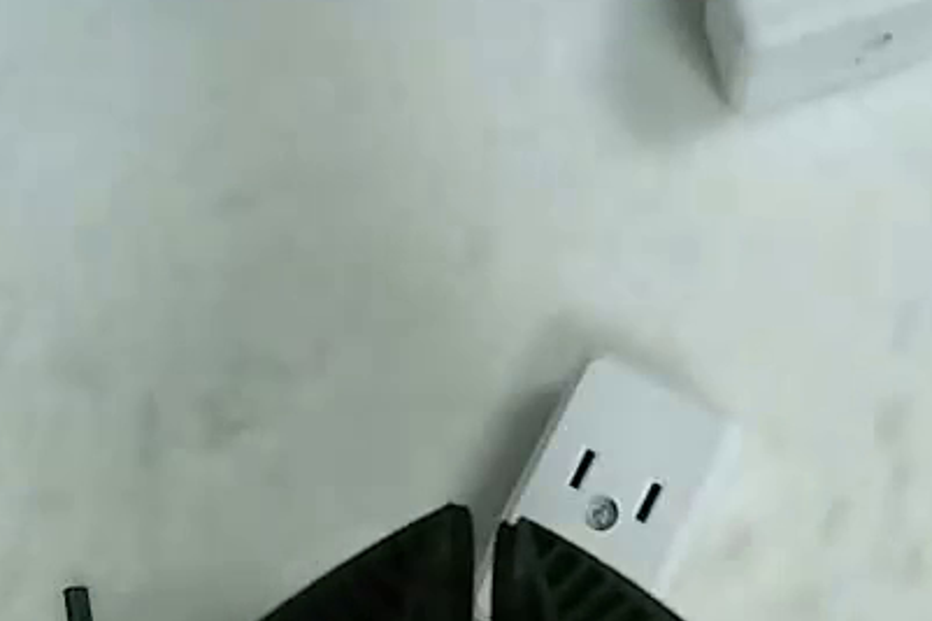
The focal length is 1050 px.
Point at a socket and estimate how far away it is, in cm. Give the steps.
Position in the image: (619, 480)
Endpoints: (546, 429), (694, 506)
Span in pixels = √((694 − 546)² + (506 − 429)²) = 167 px
Physical span ≈ 2.9 cm
Distance from the camera = focal length × physical span ÷ span in pixels = 1050 × 2.9 ÷ 167 = 18.2 cm
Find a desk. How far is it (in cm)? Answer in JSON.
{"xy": [128, 131], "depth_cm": 23.0}
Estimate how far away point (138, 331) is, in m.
0.22
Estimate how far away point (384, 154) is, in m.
0.21
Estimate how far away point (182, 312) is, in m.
0.22
